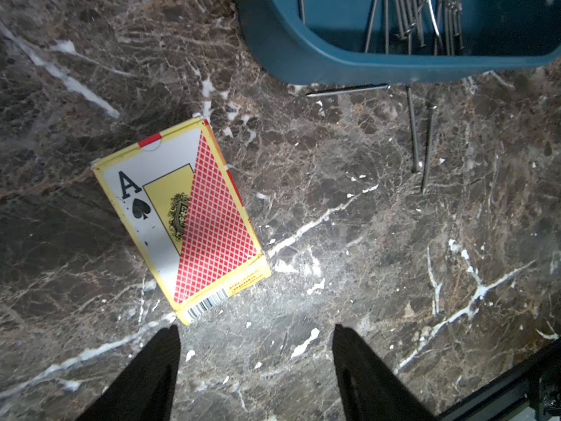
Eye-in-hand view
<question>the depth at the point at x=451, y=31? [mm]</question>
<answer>Roughly 222 mm.</answer>
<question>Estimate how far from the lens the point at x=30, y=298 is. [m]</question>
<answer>Roughly 0.123 m.</answer>
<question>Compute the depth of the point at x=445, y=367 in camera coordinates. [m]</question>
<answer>Roughly 0.277 m.</answer>
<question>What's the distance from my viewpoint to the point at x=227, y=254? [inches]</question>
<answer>Roughly 5.8 in.</answer>
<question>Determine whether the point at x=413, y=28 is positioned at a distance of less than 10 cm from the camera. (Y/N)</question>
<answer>N.</answer>
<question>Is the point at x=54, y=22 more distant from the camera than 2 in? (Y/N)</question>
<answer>Y.</answer>
